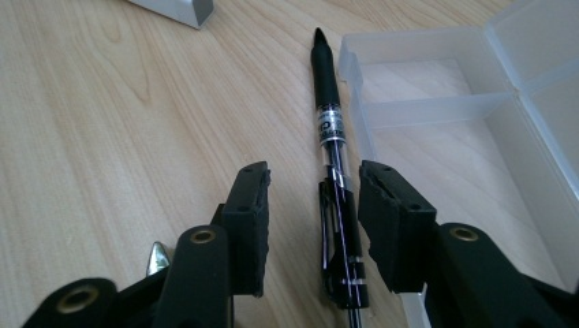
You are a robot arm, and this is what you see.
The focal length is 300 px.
Input: At what distance from the camera does the black pen at x=328, y=116 appear in centimetres? Reply in plain English.
Output: Approximately 13.7 cm.
Input: Point x=344, y=302 and point x=325, y=51: which of them is farther from the lens? Reply in plain English.
Output: Point x=325, y=51 is further.
Input: Compute the depth of point x=473, y=170 in camera coordinates. I need it in centimetres. Reply in plain English.
Output: The camera is 13.6 cm from point x=473, y=170.
